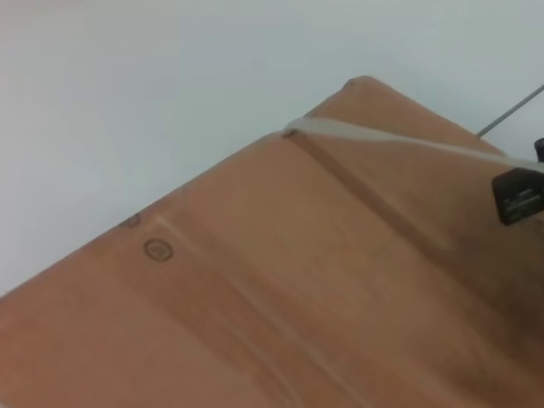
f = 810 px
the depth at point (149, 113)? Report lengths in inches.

About 23.4 in

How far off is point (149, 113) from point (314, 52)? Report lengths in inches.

About 8.2 in

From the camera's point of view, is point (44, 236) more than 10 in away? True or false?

True

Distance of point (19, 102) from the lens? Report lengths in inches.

About 22.0 in

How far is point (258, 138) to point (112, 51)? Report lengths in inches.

About 5.4 in

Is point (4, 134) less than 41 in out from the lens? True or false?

True

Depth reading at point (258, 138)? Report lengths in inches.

About 24.1 in

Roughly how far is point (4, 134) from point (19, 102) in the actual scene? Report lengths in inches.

About 1.5 in

